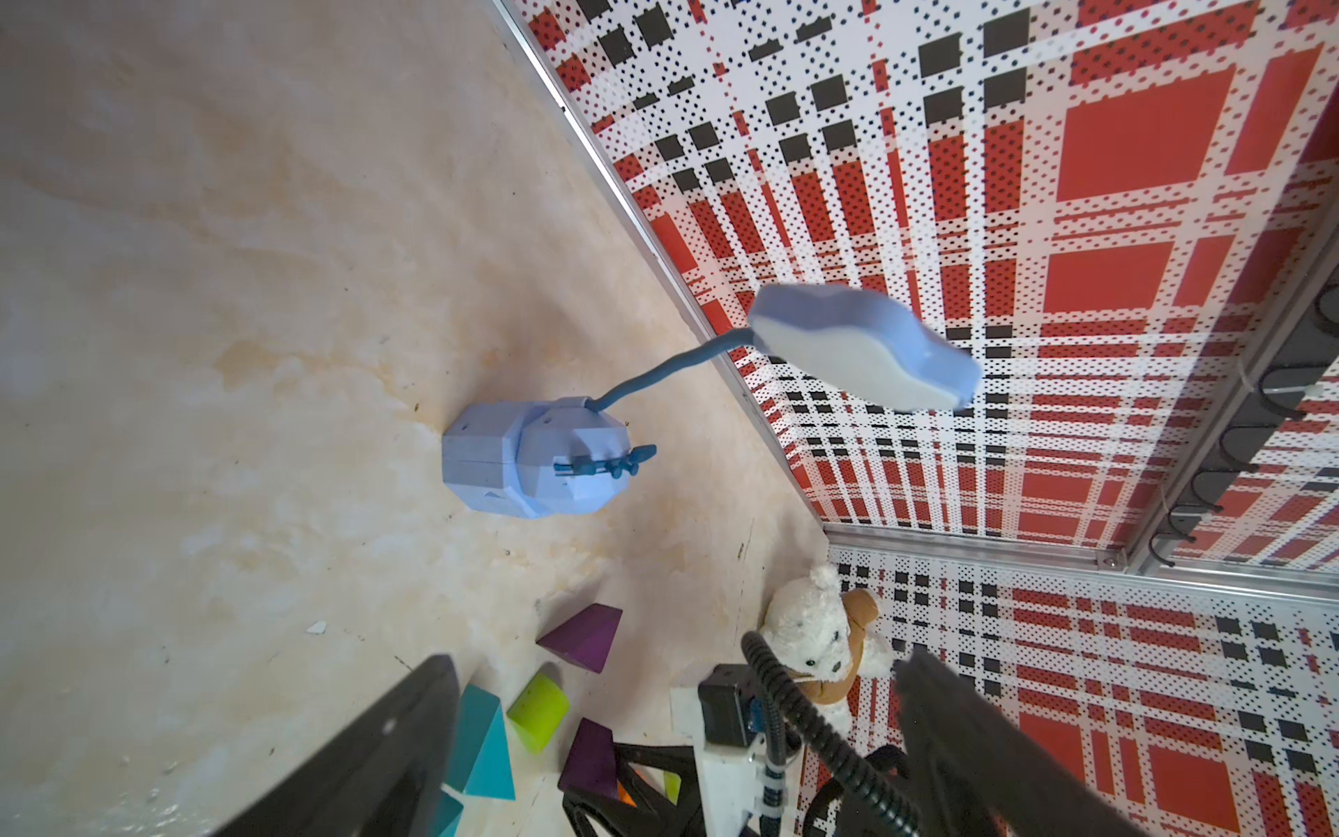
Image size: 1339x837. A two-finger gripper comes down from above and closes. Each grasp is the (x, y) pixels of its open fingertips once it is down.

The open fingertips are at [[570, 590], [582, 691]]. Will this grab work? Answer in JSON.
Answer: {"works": true}

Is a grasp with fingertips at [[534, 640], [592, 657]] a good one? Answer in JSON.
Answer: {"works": true}

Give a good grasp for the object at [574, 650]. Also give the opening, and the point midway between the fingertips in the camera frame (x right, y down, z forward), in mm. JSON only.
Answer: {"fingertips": [[573, 605], [580, 675]], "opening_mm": 49, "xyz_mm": [-70, 150, 332]}

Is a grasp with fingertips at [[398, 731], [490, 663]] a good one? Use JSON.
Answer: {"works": false, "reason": "slips"}

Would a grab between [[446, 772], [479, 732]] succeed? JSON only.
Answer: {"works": false, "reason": "too_narrow"}

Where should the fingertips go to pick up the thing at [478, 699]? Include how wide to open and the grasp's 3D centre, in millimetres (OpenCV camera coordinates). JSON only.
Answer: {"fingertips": [[412, 811], [506, 702]], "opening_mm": 61, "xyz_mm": [-116, 173, 258]}

